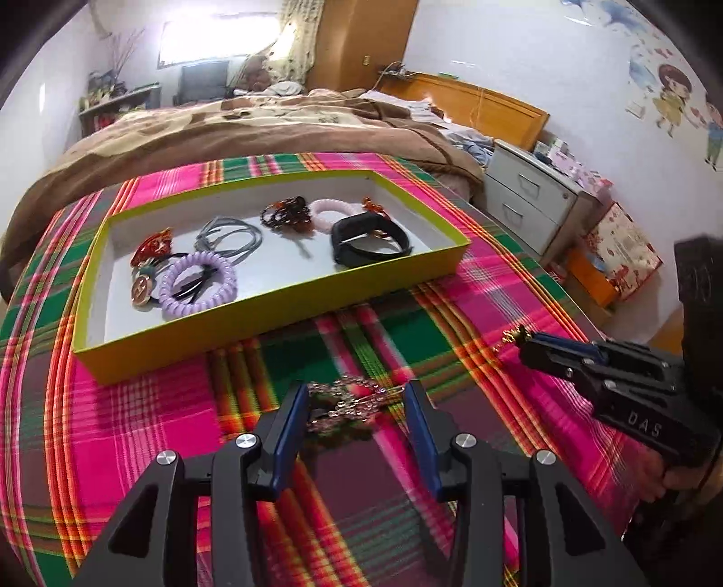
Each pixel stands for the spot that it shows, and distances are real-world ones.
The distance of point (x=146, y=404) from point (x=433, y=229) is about 256 mm.
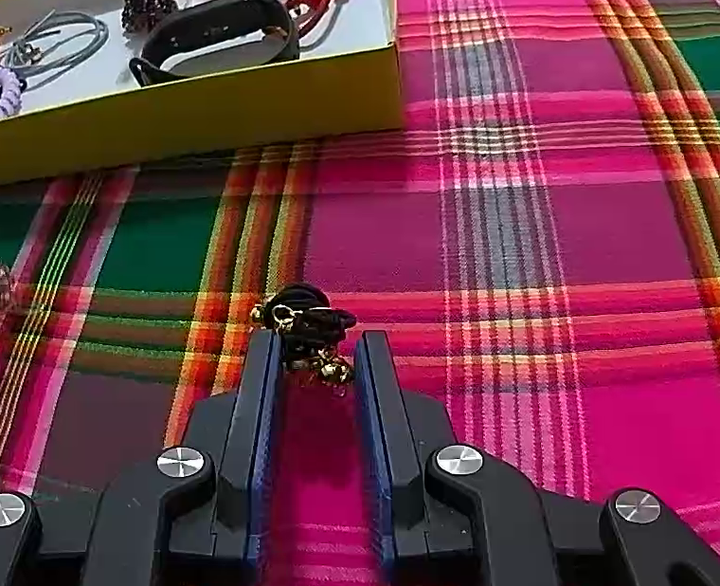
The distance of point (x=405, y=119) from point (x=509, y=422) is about 110 mm.
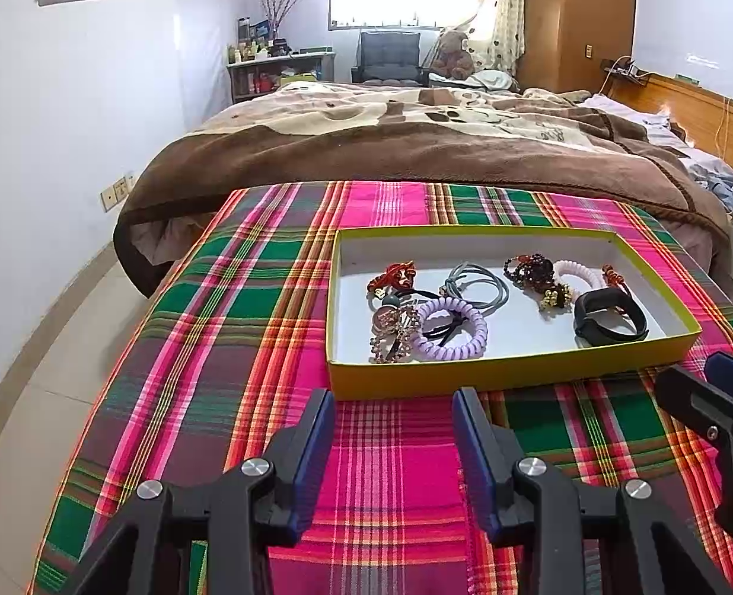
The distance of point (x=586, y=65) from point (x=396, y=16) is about 1533 mm.
